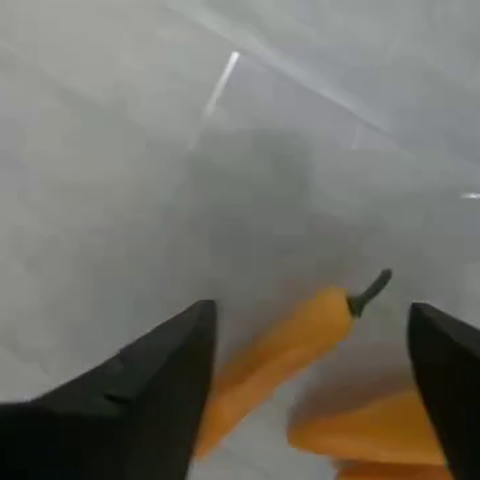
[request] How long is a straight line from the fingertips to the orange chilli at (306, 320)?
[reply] 0.6 centimetres
